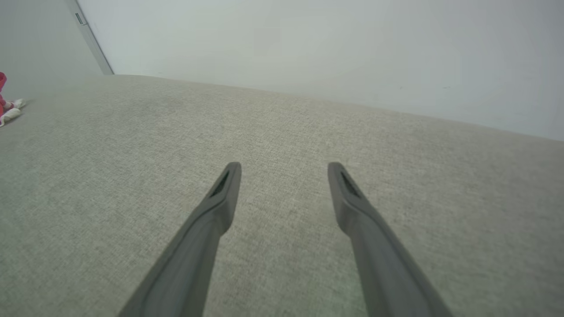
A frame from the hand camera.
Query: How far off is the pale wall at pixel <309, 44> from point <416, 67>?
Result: 7.9 inches.
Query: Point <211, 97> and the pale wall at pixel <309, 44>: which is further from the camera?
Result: The pale wall at pixel <309, 44>.
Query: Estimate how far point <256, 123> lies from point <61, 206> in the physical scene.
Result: 6.8 inches.
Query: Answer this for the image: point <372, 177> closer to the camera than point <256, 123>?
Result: Yep.
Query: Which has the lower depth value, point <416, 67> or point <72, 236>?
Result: Point <72, 236>.
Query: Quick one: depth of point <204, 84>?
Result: 14.2 inches.
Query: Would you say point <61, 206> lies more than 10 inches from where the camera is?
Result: Nope.
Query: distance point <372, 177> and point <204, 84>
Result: 12.3 inches.
